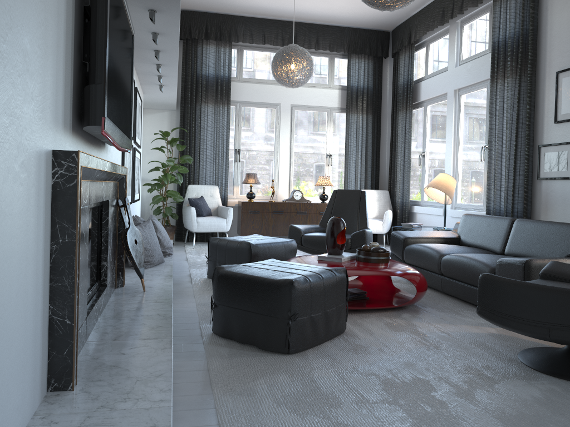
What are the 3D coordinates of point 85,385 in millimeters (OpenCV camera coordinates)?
(-654, 629, 1616)

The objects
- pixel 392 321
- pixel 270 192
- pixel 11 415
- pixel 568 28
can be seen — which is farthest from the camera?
pixel 270 192

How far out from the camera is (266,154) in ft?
24.4

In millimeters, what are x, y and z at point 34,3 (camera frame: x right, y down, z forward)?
(-668, -509, 1316)

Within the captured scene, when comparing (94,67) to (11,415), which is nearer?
(11,415)

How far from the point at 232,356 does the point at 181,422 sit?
0.68 meters

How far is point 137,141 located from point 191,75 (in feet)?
8.20

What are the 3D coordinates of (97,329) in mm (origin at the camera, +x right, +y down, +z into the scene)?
(-846, 616, 2227)

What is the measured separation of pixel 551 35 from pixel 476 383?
369 cm

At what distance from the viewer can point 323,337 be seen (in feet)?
8.51

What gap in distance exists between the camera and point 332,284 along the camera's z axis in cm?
264

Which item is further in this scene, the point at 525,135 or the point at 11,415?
the point at 525,135

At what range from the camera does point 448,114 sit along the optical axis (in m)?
6.19

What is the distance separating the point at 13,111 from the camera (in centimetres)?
116

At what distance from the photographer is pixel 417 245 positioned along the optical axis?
13.9ft

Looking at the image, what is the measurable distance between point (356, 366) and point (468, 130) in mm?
4326

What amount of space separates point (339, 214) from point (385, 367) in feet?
10.1

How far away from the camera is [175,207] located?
713 cm

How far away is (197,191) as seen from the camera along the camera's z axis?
6.88m

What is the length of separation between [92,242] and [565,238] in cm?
304

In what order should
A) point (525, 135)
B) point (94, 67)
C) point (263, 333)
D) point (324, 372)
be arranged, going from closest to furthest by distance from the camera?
point (94, 67) < point (324, 372) < point (263, 333) < point (525, 135)

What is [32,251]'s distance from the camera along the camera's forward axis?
4.44 ft
